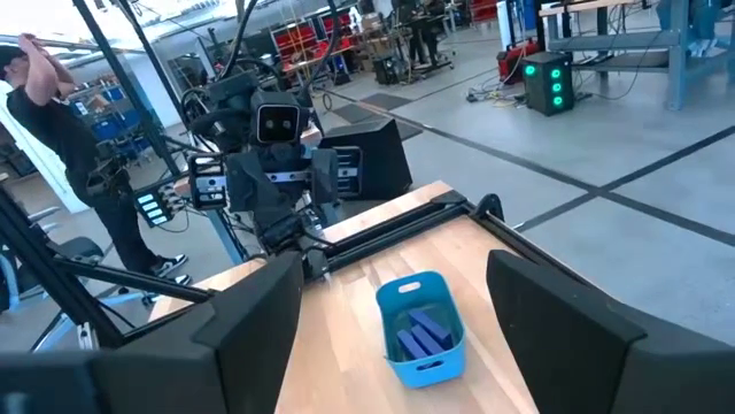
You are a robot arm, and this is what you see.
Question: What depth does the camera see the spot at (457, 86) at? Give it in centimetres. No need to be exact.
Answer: 522

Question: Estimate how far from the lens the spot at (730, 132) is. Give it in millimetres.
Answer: 2276

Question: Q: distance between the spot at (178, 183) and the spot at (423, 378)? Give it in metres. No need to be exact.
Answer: 1.71

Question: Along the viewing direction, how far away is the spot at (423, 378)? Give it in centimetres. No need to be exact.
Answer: 45

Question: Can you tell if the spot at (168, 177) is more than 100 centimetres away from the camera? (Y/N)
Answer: Y

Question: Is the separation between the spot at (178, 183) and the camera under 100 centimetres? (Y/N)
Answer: N

